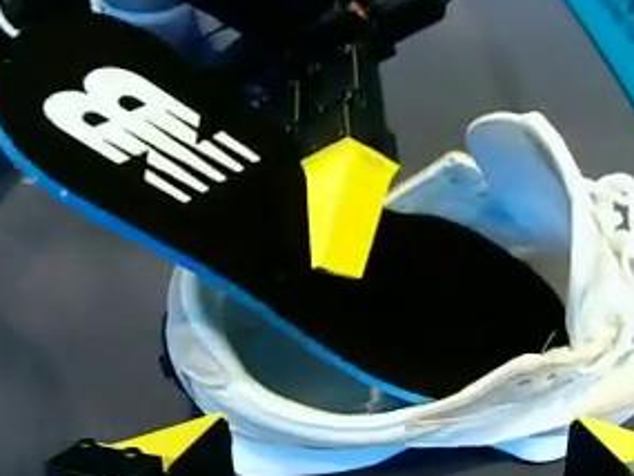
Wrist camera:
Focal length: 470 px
- i need the depth for the spot at (36,465)
- 221 mm
- Is it more than 260 mm from the camera to the spot at (581,372)? Yes or no?
- No
- Tell me which of the spot at (203,374) and the spot at (488,223) is more distant from the lens.
- The spot at (488,223)
- what is distance of the spot at (397,363) to the camera
- 149 mm
